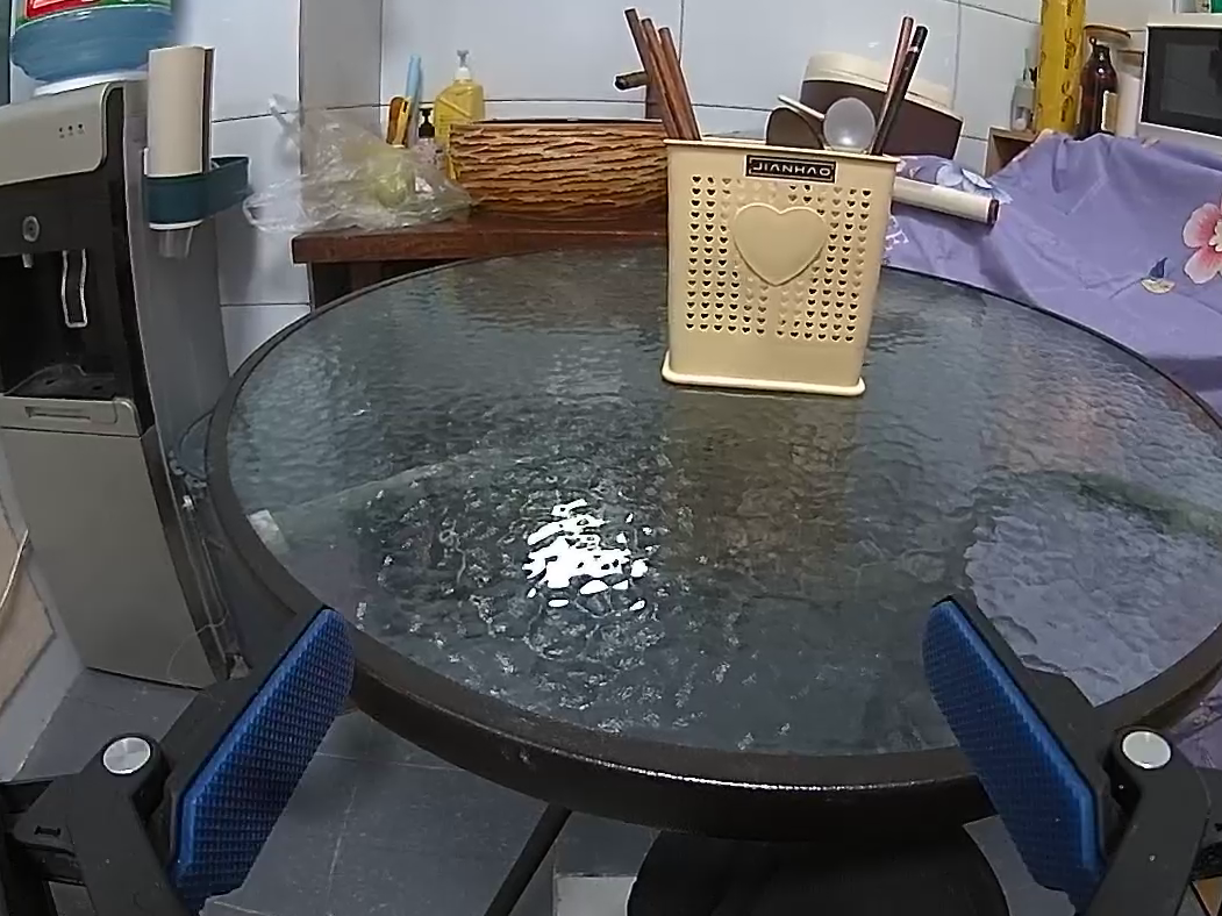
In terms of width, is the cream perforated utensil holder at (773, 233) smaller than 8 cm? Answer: nope
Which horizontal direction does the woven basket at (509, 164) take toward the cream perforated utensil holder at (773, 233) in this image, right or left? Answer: right
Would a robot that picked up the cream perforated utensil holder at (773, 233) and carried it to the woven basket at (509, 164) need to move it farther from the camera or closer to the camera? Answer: farther
